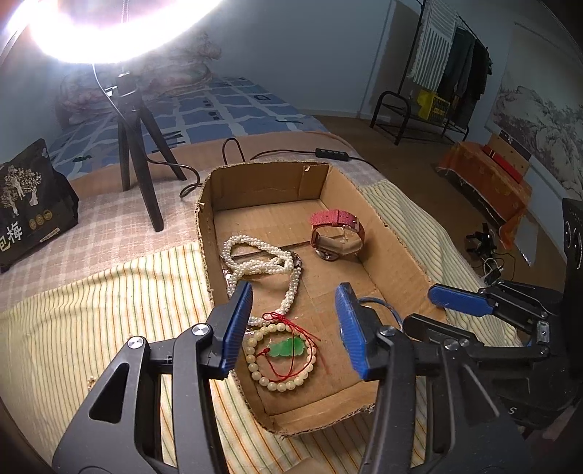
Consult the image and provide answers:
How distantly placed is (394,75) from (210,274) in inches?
92.56

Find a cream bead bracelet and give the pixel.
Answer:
(282, 387)

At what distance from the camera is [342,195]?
0.278 meters

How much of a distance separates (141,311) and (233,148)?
337 mm

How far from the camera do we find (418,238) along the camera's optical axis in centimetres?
30.2

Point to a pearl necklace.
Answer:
(255, 262)

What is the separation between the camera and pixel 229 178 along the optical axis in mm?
257

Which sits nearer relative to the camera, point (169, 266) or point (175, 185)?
point (169, 266)

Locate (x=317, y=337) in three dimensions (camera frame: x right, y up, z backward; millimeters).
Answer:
(23, -95, -185)

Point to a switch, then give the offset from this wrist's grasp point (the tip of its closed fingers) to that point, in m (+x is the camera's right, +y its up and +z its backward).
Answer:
(327, 153), offset (0.072, 0.189, -0.300)

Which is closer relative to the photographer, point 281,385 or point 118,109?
point 281,385

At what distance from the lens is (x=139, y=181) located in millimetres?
227

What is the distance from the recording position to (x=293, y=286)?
0.708 ft

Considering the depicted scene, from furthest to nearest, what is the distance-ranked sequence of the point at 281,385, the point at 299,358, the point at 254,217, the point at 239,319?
the point at 254,217 > the point at 299,358 > the point at 281,385 > the point at 239,319

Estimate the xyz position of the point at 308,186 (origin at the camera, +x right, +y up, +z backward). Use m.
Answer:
(0.022, 0.060, -0.306)

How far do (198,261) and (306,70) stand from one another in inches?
66.56

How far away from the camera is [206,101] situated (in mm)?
689

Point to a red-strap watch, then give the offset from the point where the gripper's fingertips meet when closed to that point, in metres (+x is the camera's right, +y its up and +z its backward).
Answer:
[337, 236], offset (0.056, 0.027, -0.146)

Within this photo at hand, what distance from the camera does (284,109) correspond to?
0.702 meters

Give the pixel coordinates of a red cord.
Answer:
(286, 348)

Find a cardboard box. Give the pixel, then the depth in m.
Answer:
(204, 233), 0.188 m

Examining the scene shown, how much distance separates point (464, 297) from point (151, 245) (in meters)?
0.321

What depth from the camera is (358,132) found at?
155.9 cm
